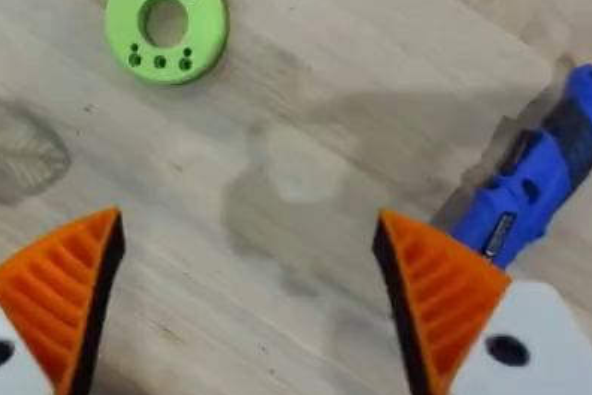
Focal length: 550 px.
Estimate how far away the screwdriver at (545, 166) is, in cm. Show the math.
Real size ≈ 5.0 cm
Edges: (514, 143), (575, 189)
Apparent size = √((575 - 514)² + (189 - 143)²) = 76 px
Depth = focal length · real size / apparent size = 550 · 5.0 / 76 = 36.2 cm
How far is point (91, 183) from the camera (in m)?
0.45
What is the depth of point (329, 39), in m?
0.41
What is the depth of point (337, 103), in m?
0.41
